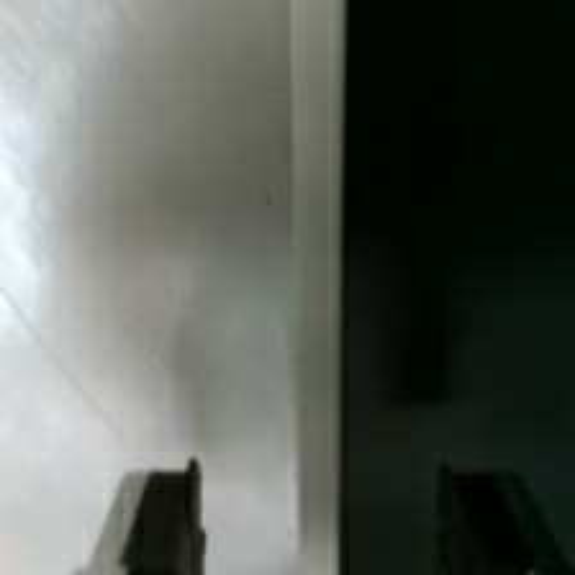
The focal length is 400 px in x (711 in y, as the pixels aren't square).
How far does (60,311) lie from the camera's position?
0.298 feet

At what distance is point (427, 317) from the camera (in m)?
0.092

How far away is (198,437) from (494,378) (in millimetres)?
70

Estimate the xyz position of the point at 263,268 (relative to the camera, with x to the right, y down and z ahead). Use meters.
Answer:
(-0.006, -0.002, 0.088)

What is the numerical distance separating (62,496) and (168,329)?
0.040 m

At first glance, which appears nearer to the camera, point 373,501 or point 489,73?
point 489,73

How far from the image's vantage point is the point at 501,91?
0.266ft

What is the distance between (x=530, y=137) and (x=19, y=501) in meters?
0.129

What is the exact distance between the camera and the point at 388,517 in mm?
104

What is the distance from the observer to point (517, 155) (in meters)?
0.084

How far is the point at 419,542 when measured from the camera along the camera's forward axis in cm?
10.6

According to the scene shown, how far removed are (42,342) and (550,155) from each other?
11.3 cm

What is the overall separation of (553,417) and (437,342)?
0.032 meters

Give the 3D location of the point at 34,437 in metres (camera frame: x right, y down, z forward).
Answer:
(-0.062, 0.021, 0.098)

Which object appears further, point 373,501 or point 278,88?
point 373,501

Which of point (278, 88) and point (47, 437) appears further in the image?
point (47, 437)

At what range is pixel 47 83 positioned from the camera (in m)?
0.078

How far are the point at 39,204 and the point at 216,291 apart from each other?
0.038 metres

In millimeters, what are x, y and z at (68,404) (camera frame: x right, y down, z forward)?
(-53, 16, 96)

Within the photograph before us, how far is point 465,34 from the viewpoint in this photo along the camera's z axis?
0.257 ft

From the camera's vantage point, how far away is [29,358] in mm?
94
